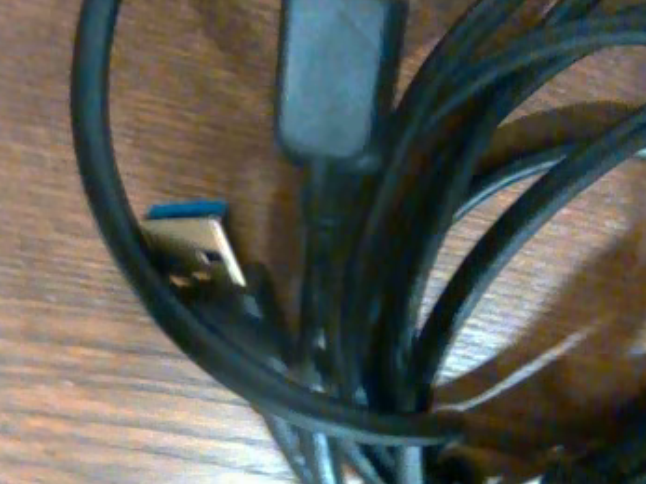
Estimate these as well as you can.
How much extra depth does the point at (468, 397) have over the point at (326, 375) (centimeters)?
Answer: approximately 3 centimeters
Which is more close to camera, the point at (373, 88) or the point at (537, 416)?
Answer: the point at (373, 88)
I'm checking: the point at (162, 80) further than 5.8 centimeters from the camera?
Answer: yes
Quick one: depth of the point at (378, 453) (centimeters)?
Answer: approximately 12 centimeters
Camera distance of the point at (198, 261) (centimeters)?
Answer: approximately 11 centimeters
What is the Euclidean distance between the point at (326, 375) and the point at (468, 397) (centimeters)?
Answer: approximately 5 centimeters
